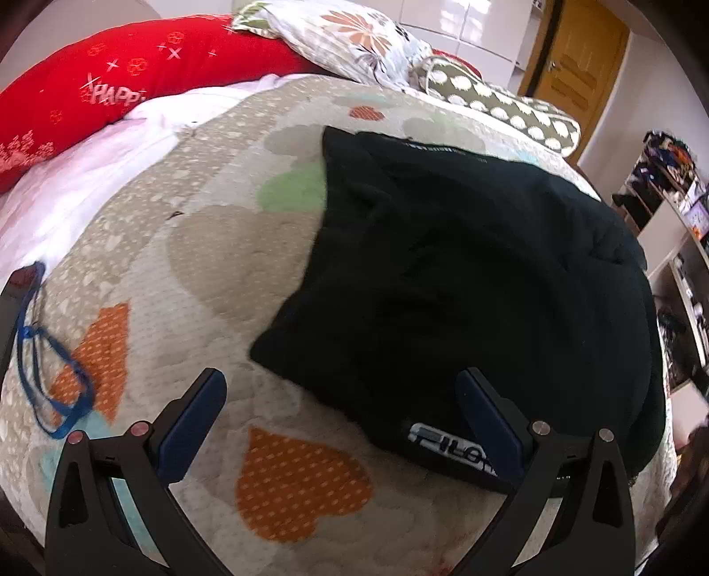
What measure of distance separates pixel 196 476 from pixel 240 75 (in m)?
0.64

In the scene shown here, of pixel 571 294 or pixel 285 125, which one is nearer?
pixel 571 294

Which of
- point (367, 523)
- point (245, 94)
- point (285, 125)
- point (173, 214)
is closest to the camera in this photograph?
point (367, 523)

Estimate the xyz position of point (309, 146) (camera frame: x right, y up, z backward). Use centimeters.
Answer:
(-3.4, 15.0, -25.7)

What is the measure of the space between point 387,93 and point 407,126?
0.616 feet

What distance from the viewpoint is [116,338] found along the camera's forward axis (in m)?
0.12

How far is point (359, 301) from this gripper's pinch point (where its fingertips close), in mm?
32

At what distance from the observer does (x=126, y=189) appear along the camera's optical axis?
19.7cm

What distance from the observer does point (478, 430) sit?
0.09 metres

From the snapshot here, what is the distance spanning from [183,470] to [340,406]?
7.5 centimetres

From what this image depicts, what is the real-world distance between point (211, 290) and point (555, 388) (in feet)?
0.71

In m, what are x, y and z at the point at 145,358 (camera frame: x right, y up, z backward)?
(-0.108, -0.038, -0.120)

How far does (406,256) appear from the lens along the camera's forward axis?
0.528 ft

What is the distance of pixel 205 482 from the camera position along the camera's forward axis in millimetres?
90

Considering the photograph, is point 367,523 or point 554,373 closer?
point 367,523

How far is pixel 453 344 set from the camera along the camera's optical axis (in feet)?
0.43

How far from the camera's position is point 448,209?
0.19 meters

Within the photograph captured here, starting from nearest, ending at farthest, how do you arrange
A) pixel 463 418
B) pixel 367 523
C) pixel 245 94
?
pixel 367 523 < pixel 463 418 < pixel 245 94

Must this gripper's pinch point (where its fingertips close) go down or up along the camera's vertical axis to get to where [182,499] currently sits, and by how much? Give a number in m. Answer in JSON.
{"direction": "down", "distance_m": 0.061}

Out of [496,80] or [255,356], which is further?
[496,80]

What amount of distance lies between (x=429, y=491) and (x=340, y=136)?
309mm

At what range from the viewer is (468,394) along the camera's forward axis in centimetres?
9.8

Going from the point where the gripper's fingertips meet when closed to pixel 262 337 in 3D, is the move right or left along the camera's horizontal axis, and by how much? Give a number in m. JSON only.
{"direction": "left", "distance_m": 0.039}

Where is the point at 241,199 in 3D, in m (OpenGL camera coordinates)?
(-0.079, 0.072, -0.198)

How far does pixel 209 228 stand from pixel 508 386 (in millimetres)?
214

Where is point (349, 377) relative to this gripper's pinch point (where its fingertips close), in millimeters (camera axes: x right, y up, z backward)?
(4, -5, 9)

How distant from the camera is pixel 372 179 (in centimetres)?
20.7
